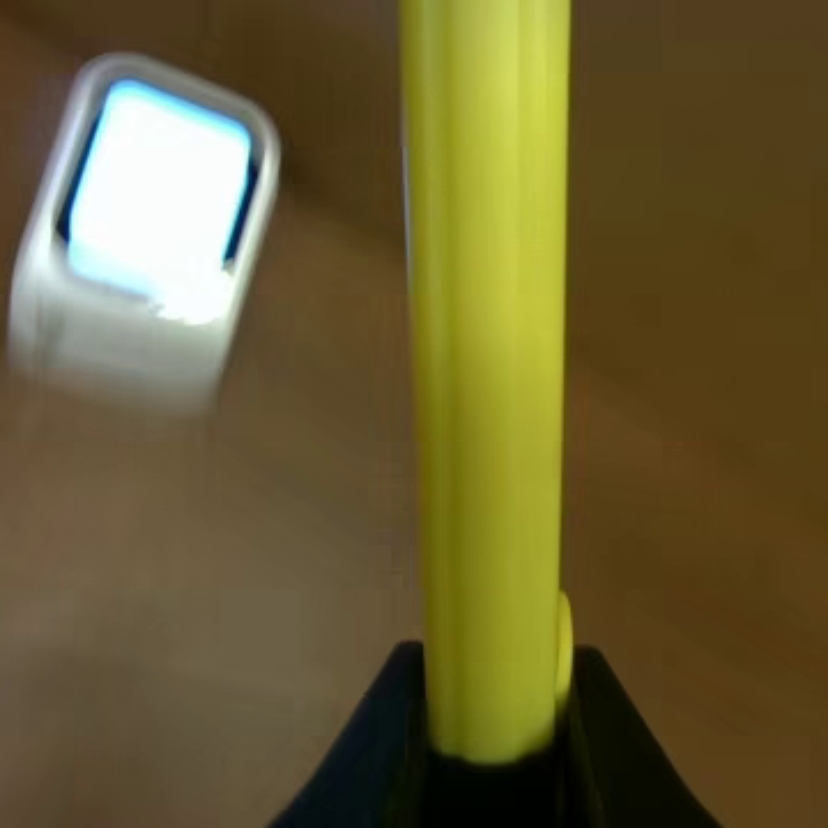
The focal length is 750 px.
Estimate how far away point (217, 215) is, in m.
0.334
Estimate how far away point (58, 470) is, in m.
0.337
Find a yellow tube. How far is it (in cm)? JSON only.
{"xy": [486, 47], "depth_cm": 5.8}
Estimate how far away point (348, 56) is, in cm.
36.6
